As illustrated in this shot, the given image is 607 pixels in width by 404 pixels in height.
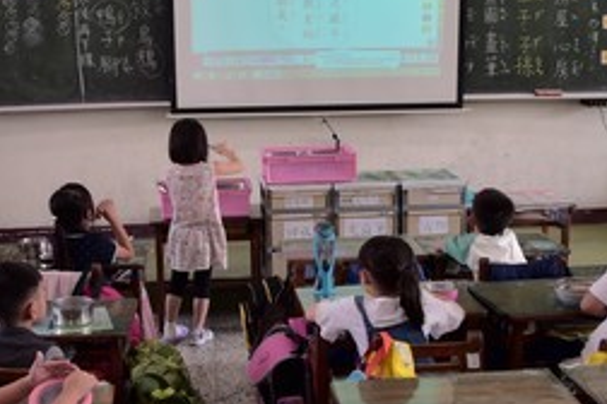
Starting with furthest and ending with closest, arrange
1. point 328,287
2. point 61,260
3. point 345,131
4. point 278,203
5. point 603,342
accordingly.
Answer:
point 345,131 → point 278,203 → point 61,260 → point 328,287 → point 603,342

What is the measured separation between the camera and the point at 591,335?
3.52 m

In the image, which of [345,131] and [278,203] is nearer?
[278,203]

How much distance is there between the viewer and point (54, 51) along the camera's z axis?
6.39m

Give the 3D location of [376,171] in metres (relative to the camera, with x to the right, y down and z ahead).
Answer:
(0.48, -0.20, 6.57)

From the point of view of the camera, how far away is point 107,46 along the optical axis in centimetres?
643

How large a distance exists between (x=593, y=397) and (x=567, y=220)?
10.4ft

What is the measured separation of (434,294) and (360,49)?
3.41 m

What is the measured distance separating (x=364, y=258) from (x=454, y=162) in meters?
3.92

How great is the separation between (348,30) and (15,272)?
13.4 feet

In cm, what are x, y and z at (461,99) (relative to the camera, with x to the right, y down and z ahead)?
(107, -70, 684)

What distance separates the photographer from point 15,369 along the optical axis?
2.83 meters

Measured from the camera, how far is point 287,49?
659 cm

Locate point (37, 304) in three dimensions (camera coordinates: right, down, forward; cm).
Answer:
(-85, 33, 312)

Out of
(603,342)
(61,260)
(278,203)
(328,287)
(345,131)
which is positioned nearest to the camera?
(603,342)

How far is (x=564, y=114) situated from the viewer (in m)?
7.09

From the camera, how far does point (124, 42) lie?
254 inches

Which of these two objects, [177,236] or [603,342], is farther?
[177,236]

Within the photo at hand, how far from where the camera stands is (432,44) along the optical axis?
6732 millimetres

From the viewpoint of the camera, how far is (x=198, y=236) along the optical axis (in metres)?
4.96

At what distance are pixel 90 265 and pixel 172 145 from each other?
2.72ft

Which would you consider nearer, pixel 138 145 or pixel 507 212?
pixel 507 212

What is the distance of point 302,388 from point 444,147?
142 inches
